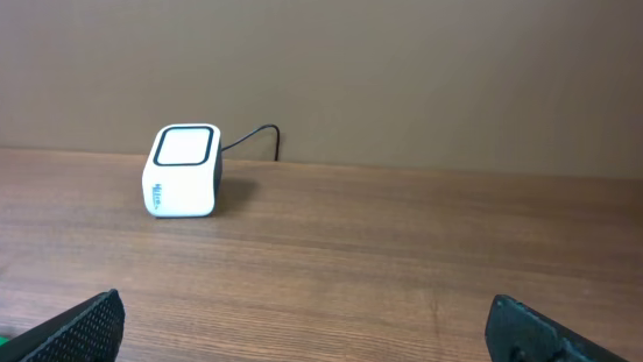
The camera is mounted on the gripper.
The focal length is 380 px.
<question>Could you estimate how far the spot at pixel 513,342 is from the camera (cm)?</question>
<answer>The spot at pixel 513,342 sits about 9 cm away.</answer>
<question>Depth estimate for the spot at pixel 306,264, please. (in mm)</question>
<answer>It's about 403 mm away.</answer>
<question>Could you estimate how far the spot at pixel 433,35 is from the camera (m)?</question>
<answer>Around 0.54 m.</answer>
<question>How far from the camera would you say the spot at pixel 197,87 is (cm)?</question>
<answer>Its depth is about 60 cm.</answer>
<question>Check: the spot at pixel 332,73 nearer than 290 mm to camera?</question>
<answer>No</answer>
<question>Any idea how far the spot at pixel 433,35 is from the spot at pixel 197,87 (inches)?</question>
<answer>I'd say 15 in.</answer>
